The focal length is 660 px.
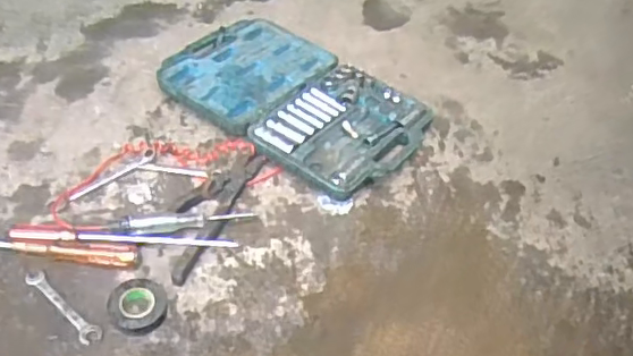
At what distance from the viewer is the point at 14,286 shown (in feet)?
2.482

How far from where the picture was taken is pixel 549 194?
92.6 centimetres

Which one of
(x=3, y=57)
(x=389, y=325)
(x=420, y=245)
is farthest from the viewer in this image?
(x=3, y=57)

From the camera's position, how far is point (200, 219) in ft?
2.700

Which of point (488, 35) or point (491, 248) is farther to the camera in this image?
point (488, 35)

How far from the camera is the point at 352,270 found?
2.671 feet

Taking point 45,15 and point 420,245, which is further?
point 45,15

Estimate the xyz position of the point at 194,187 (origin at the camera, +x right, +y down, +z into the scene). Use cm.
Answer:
(-16.2, 1.3, 87.3)

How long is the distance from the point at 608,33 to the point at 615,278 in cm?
53.8

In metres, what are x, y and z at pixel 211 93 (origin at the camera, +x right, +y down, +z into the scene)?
(-0.151, -0.122, 0.948)

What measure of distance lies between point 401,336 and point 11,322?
436mm

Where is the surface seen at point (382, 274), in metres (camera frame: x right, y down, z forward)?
(0.082, 0.120, 0.812)

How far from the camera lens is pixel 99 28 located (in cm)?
108.4

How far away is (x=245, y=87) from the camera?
0.965 m

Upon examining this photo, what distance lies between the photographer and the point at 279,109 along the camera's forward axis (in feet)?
3.061

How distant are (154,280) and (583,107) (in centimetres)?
71.7

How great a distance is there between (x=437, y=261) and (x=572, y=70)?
1.610 feet

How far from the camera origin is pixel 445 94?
1.052 metres

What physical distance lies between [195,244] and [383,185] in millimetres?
269

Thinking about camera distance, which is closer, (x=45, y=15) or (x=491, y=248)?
(x=491, y=248)

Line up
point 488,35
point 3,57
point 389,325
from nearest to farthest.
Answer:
1. point 389,325
2. point 3,57
3. point 488,35

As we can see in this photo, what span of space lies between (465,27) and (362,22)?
184mm

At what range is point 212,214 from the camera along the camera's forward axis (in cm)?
83.9
